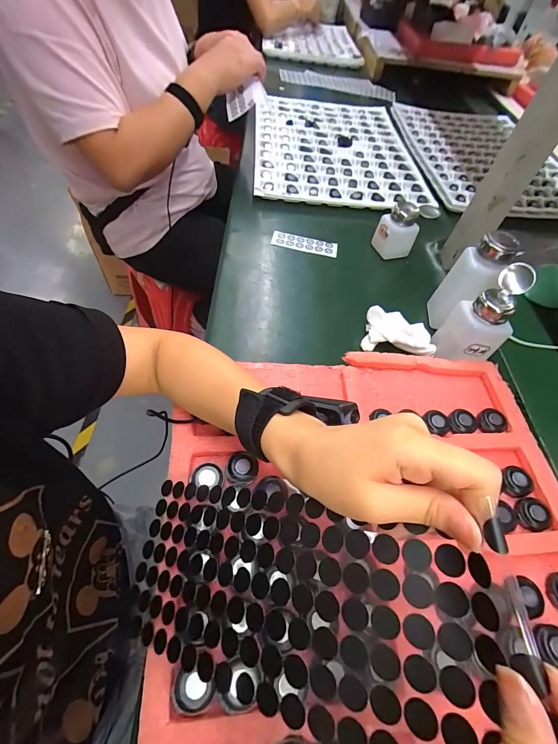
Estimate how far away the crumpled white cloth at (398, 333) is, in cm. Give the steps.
Edge pixels: (360, 341), (436, 347)
Real span ~ 10.0 cm
Apparent span = sqrt((436 - 360)**2 + (347 - 341)**2) = 76 px
Focal length ~ 330 px
Distance = focal length * real span / apparent span = 330 * 10.0 / 76 = 43.4 cm
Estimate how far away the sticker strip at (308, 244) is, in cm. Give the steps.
Edge pixels: (271, 237), (337, 251)
Real span ~ 11.3 cm
Apparent span = sqrt((337 - 271)**2 + (251 - 237)**2) = 67 px
Distance = focal length * real span / apparent span = 330 * 11.3 / 67 = 55.7 cm
